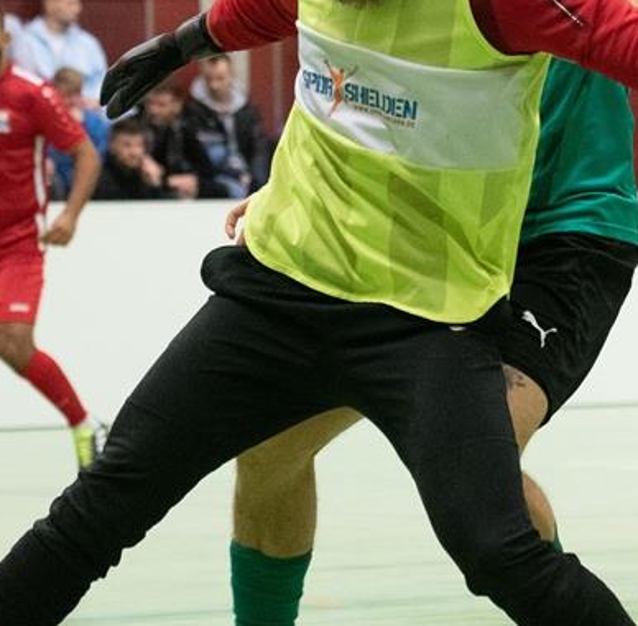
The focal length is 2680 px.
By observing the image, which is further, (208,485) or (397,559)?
(208,485)

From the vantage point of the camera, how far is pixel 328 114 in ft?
17.4

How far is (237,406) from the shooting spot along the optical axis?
17.5 ft

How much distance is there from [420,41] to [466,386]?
2.21 feet

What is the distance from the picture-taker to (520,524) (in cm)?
509

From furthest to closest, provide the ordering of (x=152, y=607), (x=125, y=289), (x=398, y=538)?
(x=125, y=289) > (x=398, y=538) > (x=152, y=607)

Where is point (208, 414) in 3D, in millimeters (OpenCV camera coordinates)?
(-220, 202, 5327)

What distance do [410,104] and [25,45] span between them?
1291cm

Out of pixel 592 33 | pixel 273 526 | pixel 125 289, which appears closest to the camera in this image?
pixel 592 33

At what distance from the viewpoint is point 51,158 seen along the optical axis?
670 inches

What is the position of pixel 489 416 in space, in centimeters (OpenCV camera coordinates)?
(33, 20, 517)

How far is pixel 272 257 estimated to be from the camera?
5.39m

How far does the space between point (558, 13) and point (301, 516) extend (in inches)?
57.0

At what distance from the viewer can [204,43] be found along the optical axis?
5.89 m

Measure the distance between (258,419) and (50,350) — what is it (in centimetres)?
1045

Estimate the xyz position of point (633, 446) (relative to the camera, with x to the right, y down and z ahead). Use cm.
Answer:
(167, 71, 1429)

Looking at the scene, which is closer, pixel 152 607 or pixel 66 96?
pixel 152 607

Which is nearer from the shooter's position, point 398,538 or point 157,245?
point 398,538

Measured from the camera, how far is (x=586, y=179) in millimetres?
5743

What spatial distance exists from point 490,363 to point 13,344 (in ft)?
23.6

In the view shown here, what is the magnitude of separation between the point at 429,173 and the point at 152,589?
3.97 meters

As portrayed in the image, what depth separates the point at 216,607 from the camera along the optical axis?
842 cm

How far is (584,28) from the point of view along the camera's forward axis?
16.2ft
